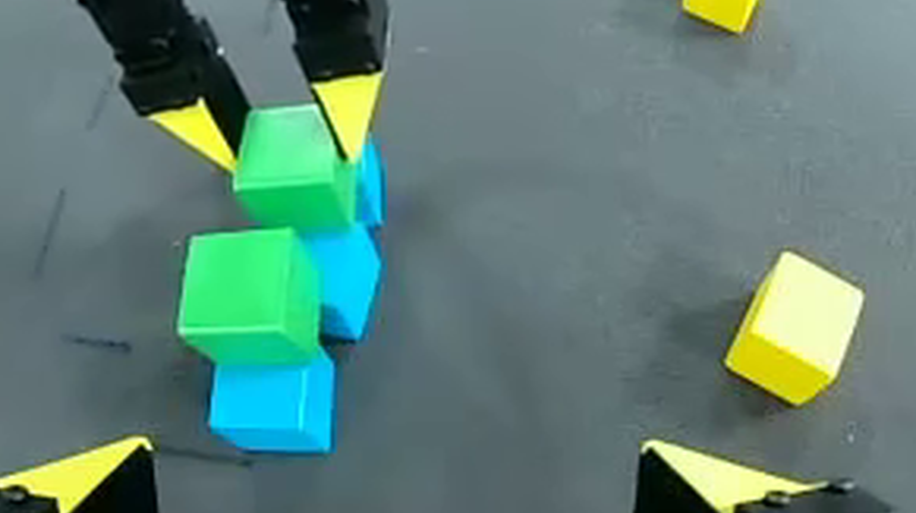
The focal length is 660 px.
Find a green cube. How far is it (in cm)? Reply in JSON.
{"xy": [253, 281], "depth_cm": 17.0}
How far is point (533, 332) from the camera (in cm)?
20.9
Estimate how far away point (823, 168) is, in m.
0.217
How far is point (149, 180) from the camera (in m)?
0.275
